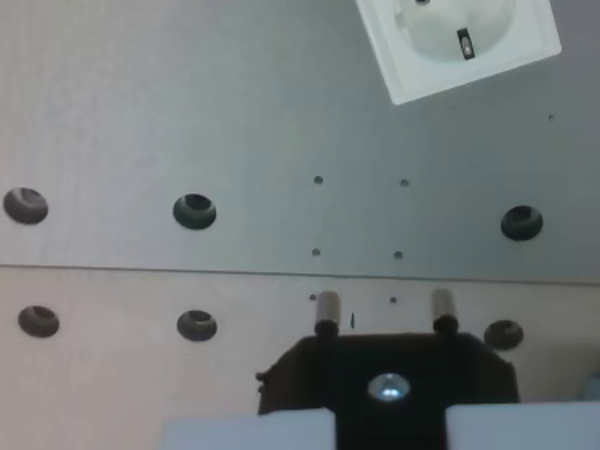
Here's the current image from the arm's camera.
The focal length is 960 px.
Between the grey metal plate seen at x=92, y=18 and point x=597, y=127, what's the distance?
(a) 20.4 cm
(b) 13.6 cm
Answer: a
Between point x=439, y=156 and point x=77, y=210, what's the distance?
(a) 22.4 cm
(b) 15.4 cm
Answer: b
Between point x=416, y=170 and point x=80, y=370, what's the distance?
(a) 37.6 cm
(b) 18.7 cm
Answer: b
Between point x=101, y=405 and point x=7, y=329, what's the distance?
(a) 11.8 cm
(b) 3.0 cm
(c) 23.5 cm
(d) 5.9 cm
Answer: d
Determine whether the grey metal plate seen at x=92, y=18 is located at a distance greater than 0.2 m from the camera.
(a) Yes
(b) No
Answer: a
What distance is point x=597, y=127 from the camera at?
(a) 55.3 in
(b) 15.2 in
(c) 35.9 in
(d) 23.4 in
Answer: b
